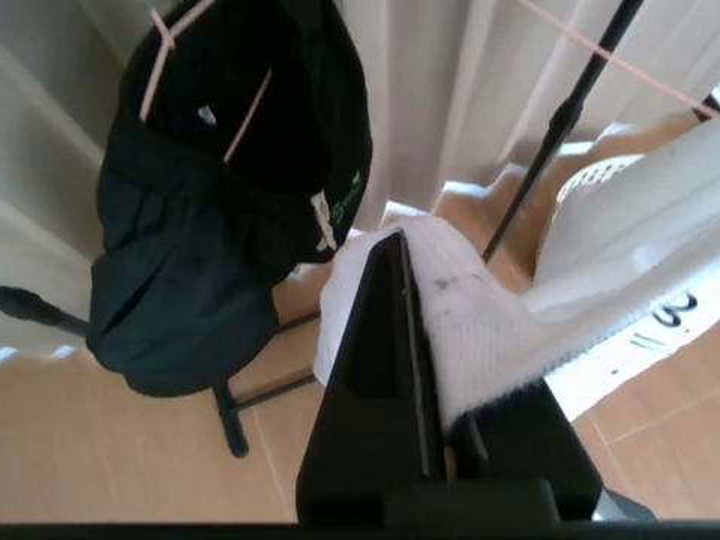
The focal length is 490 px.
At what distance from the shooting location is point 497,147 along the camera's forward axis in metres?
1.31

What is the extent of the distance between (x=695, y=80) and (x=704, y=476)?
1101 mm

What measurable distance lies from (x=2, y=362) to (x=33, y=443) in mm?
253

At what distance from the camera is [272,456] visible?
129.2 centimetres

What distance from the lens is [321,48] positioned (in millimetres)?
526

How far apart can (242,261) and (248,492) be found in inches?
39.19

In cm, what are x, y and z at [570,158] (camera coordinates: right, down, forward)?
(68.6, -36.6, 157.7)

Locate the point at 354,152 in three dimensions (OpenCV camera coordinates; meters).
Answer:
(-0.008, -0.180, 0.751)

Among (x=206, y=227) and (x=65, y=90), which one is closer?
(x=206, y=227)

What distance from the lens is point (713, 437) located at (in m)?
1.27

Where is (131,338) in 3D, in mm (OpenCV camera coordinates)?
(-183, 54, 401)

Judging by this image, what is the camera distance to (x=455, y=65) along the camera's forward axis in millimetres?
882

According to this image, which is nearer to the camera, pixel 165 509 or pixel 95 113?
pixel 95 113

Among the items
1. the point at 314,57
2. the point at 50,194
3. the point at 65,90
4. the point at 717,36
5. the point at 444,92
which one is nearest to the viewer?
the point at 314,57

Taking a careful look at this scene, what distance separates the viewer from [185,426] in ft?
4.34

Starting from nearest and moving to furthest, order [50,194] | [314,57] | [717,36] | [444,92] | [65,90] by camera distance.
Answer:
[314,57] → [65,90] → [50,194] → [444,92] → [717,36]

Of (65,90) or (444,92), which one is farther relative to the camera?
(444,92)

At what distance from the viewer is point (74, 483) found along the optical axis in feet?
4.20

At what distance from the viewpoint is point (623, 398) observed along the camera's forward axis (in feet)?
4.30

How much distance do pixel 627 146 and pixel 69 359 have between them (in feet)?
5.94

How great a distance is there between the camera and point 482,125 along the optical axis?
1217mm

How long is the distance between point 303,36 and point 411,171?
80.8 cm

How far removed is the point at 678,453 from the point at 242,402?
3.824ft
